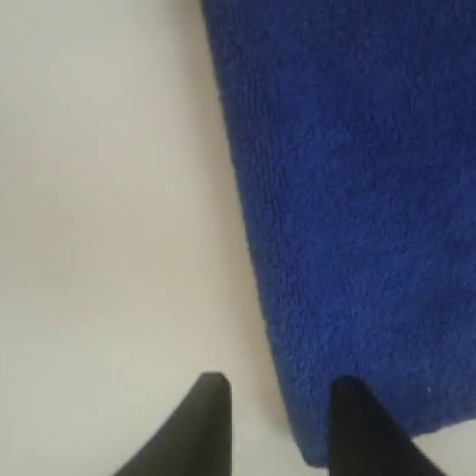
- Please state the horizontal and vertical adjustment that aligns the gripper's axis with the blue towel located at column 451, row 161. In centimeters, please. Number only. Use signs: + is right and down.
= [+4.6, -4.3]
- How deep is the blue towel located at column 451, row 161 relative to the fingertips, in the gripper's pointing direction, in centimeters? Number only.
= 5.2
